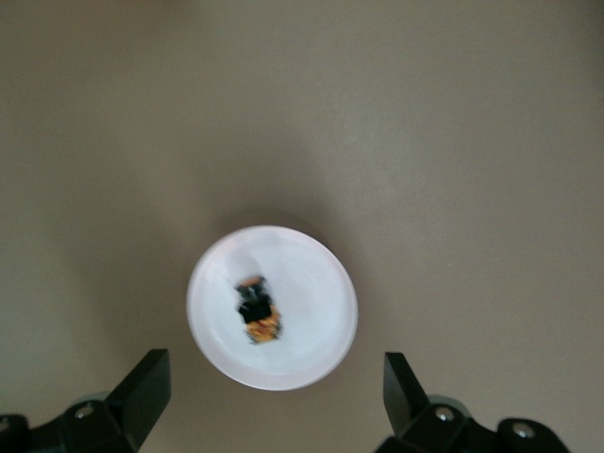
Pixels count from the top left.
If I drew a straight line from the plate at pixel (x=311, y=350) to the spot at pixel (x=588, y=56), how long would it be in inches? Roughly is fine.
Just about 16 inches.
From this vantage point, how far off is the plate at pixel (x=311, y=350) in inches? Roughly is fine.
Close to 16 inches.
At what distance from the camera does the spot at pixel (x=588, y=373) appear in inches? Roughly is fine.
15 inches or so.
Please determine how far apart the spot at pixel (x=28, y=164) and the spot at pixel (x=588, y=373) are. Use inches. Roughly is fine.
The distance is about 26 inches.
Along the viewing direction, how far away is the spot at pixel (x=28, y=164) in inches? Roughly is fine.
Estimated at 17 inches.
